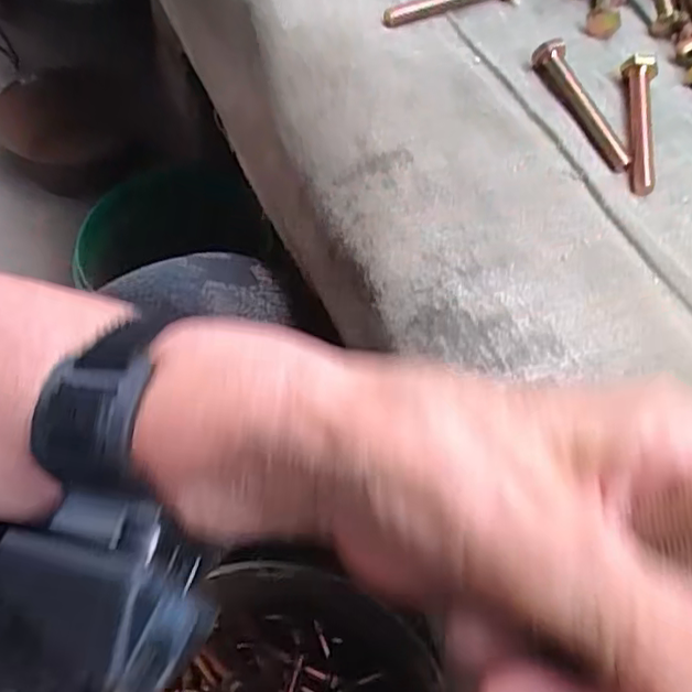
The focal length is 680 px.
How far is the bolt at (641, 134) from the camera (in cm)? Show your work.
Endpoints: (638, 54), (638, 196)
True size: about 5.7 cm
Apparent size = 196 - 54 = 142 px
Distance = focal length * true size / apparent size = 680 * 5.7 / 142 = 27.3 cm
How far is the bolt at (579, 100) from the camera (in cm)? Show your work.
Endpoints: (541, 44), (616, 172)
True size: about 6.0 cm
Apparent size = sqrt((616 - 541)^2 + (172 - 44)^2) = 148 px
Distance = focal length * true size / apparent size = 680 * 6.0 / 148 = 27.6 cm
